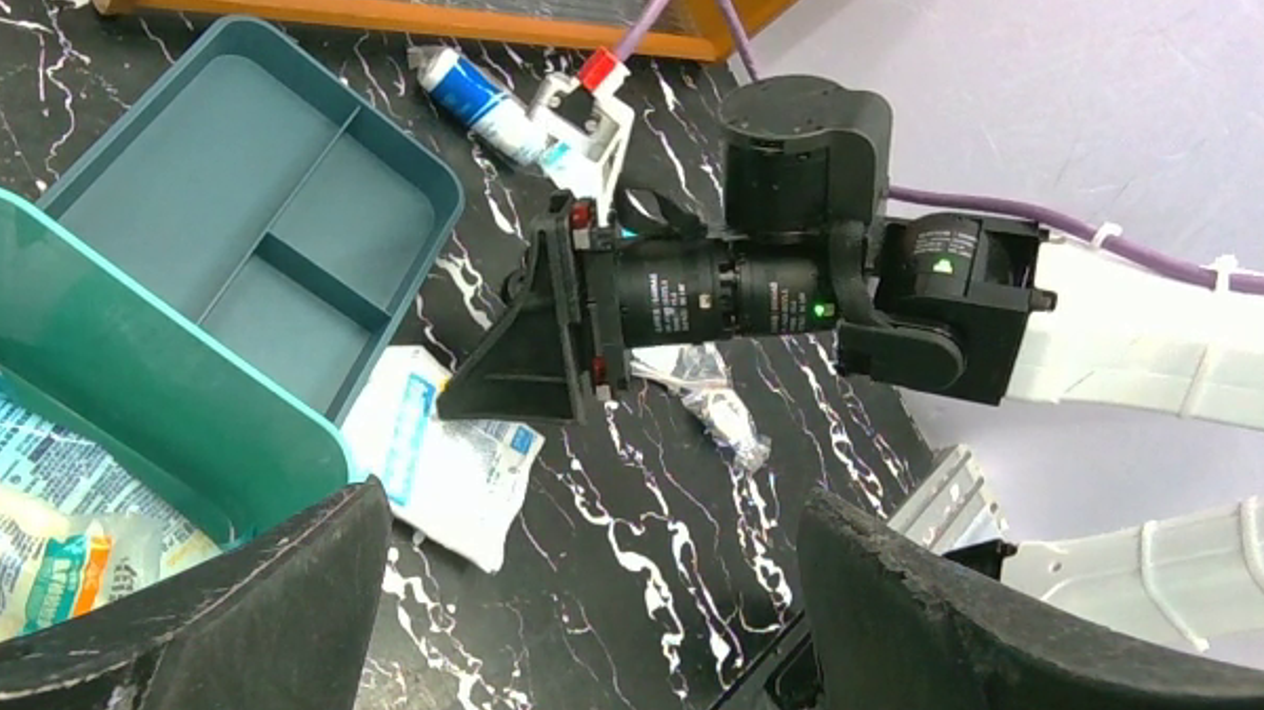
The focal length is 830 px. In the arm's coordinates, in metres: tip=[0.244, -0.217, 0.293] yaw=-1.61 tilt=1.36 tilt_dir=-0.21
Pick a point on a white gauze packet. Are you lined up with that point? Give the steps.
White gauze packet: pixel (456, 475)
Going straight down, the gripper lands at: (181, 649)
Gap right in the image ≈ 0.108 m
Gap up in the image ≈ 0.095 m
Image right, in the arm's axes = (cos(yaw), sin(yaw)) = (cos(-1.61), sin(-1.61)) = (-0.039, -0.999)
Image up, in the arm's axes = (-sin(yaw), cos(yaw)) = (0.999, -0.039)
Move = gap right × image right + gap up × image up = 0.108 × (-0.039, -0.999) + 0.095 × (0.999, -0.039) = (0.091, -0.112) m
Target = tip + move = (0.244, -0.217) + (0.091, -0.112) = (0.335, -0.329) m
Length of the move = √(0.091² + (-0.112)²) = 0.144 m
Lined up (within 0.02 m)? 0.144 ≥ 0.02, so no
